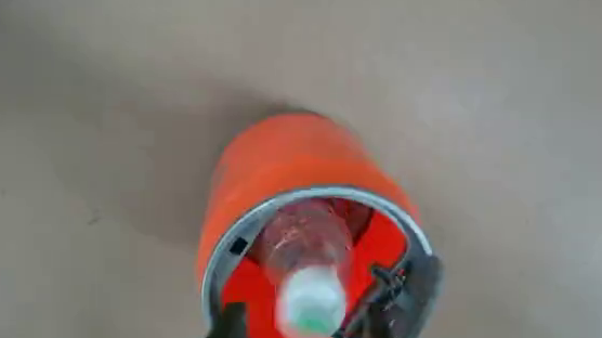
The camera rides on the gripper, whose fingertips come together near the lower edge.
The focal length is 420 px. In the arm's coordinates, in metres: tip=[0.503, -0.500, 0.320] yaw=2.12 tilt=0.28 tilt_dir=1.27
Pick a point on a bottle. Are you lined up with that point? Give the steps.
Bottle: at (304, 239)
Spot straight below the gripper: (270, 137)
Offset right in the picture ≈ 0.010 m
Offset up in the picture ≈ -0.016 m
Picture right, in the arm's axes = (cos(yaw), sin(yaw)) = (cos(2.12), sin(2.12)) = (-0.522, 0.853)
Picture up, in the arm's axes = (-sin(yaw), cos(yaw)) = (-0.853, -0.522)
Move = offset right · picture right + offset up · picture up = 0.010 · (-0.522, 0.853) + (-0.016) · (-0.853, -0.522) = (0.008, 0.017) m
Goal = tip + move = (0.503, -0.500) + (0.008, 0.017) = (0.511, -0.483) m
Length of the move = √(0.008² + 0.017²) = 0.019 m
Lined up (within 0.02 m)? 0.019 < 0.02, so yes
